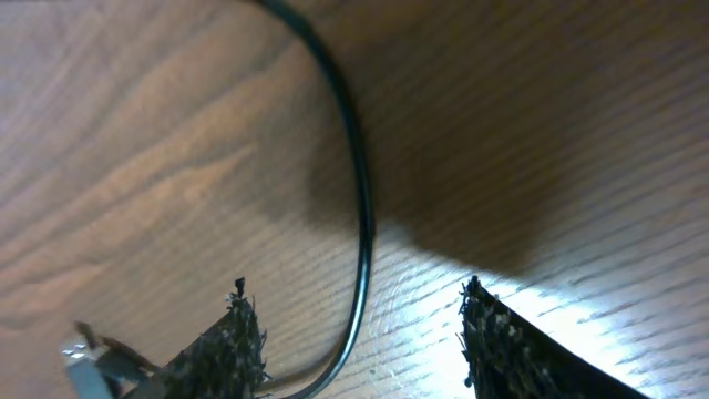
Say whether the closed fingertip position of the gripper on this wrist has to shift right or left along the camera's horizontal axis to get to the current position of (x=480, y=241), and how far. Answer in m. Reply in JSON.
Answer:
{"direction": "right", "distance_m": 0.041}

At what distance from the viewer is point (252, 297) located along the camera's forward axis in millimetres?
146

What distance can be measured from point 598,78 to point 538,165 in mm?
27

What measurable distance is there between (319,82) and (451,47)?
0.043 m

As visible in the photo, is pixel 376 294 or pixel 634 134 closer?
pixel 634 134

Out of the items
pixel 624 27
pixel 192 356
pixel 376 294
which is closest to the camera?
pixel 192 356

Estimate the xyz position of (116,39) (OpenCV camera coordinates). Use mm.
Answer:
(-95, -64, 145)

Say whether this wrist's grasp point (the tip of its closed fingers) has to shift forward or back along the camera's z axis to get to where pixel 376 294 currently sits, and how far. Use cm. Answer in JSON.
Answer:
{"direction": "forward", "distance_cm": 3.3}

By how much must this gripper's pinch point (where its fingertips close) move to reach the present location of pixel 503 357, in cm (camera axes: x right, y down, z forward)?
(3.2, -0.2, -2.1)

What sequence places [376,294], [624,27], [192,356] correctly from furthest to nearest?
[376,294] → [624,27] → [192,356]

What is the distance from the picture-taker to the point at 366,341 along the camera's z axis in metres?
0.133

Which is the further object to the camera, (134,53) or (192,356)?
(134,53)

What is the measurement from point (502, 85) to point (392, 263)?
0.215ft

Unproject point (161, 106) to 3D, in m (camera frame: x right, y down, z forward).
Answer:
(-0.076, -0.036, 0.143)

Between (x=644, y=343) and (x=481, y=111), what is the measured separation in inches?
3.24

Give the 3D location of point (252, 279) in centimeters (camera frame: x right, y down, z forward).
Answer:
(-4.0, 3.3, 14.5)

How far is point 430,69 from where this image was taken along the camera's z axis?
10.8 centimetres

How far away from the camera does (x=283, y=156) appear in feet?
0.426

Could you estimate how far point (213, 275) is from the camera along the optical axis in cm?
15.1

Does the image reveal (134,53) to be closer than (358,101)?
No

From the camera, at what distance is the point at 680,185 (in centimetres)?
9.4

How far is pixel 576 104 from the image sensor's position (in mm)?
98

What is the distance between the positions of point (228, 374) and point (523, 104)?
103 millimetres

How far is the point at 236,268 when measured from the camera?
0.146m

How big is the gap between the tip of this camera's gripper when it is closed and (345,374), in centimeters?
5.5

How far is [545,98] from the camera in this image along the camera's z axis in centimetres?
10.0

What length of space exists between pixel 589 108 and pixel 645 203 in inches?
1.19
